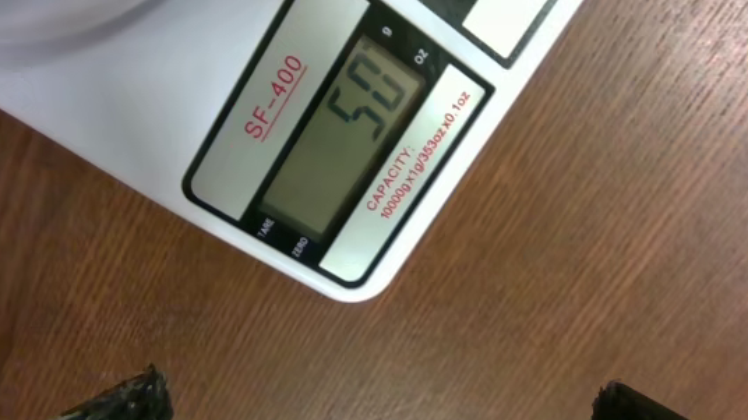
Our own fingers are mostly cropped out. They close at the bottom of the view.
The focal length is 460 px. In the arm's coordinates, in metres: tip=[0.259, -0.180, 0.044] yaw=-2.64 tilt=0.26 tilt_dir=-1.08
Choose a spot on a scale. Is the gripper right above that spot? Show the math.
Scale: pixel (295, 112)
Spot straight below the gripper: (387, 313)
Offset right in the picture ≈ -0.024 m
Offset up in the picture ≈ 0.062 m
Picture right, in the arm's axes = (cos(yaw), sin(yaw)) = (cos(-2.64), sin(-2.64)) = (-0.877, -0.481)
Picture up, in the arm's axes = (-sin(yaw), cos(yaw)) = (0.481, -0.877)
Move = offset right × picture right + offset up × picture up = -0.024 × (-0.877, -0.481) + 0.062 × (0.481, -0.877) = (0.051, -0.043) m
New position = tip + move = (0.259, -0.180) + (0.051, -0.043) = (0.310, -0.223) m
Distance to move = √(0.051² + (-0.043)²) = 0.067 m
Lined up (within 0.02 m)? 0.067 ≥ 0.02, so no
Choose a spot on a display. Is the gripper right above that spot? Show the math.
Display: pixel (356, 119)
Spot straight below the gripper: (387, 313)
Offset right in the picture ≈ -0.009 m
Offset up in the picture ≈ 0.061 m
Picture right, in the arm's axes = (cos(yaw), sin(yaw)) = (cos(-2.64), sin(-2.64)) = (-0.877, -0.481)
Picture up, in the arm's axes = (-sin(yaw), cos(yaw)) = (0.481, -0.877)
Move = offset right × picture right + offset up × picture up = -0.009 × (-0.877, -0.481) + 0.061 × (0.481, -0.877) = (0.037, -0.049) m
New position = tip + move = (0.259, -0.180) + (0.037, -0.049) = (0.296, -0.229) m
Distance to move = √(0.037² + (-0.049)²) = 0.061 m
Lined up (within 0.02 m)? 0.061 ≥ 0.02, so no
